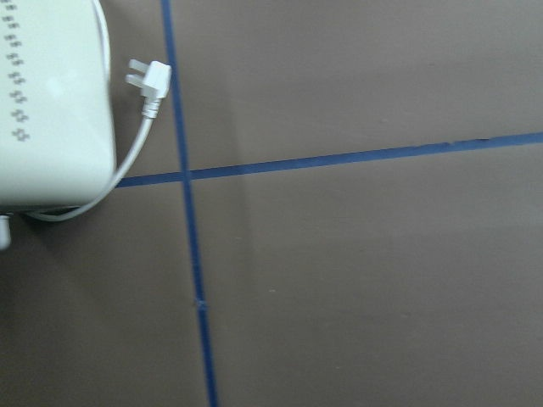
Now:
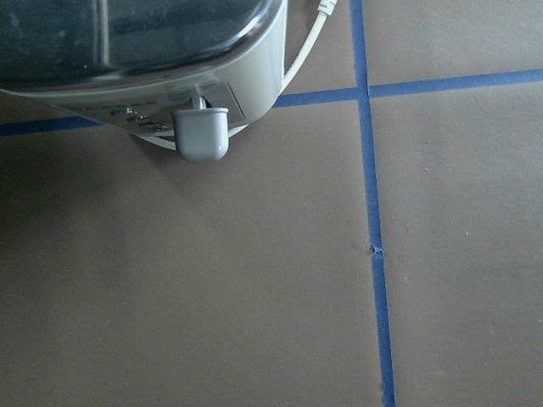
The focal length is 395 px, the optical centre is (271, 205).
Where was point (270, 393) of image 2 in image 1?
out of view
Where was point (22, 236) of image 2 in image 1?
out of view
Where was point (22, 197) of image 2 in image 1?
out of view
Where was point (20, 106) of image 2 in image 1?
out of view
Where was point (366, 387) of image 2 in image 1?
out of view
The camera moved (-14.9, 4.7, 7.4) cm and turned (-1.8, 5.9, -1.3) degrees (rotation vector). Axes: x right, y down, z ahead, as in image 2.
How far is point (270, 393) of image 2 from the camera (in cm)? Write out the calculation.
In image 1: out of view, so can't triangulate
Depth by eye ≈ 34.5 cm
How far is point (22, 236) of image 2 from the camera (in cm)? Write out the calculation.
In image 1: out of view, so can't triangulate
Depth by eye ≈ 34.3 cm
